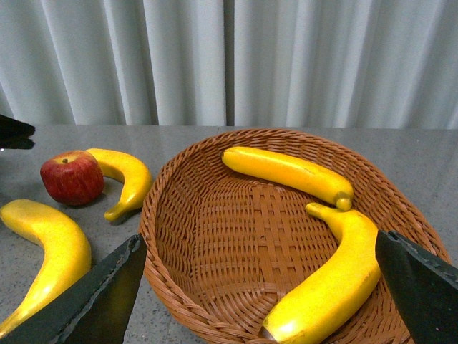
Sliding a ruler held flat across the picture from its top edge downward, which of the longer banana at (47,243) or the red apple at (71,177) does the ruler reach first?
The red apple.

If the longer banana at (47,243) were pushed a little toward the left edge of the frame, would it get farther from the centre?
Yes.

Which of the red apple at (71,177) or the longer banana at (47,243) would a wiper moving upward from the image's bottom border reach sooner?
The longer banana.

